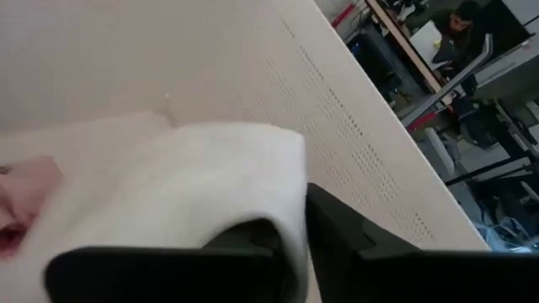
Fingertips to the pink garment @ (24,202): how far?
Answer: Roughly 209 mm
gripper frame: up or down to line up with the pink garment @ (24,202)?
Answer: Down
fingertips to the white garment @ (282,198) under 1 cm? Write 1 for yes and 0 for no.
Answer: 0
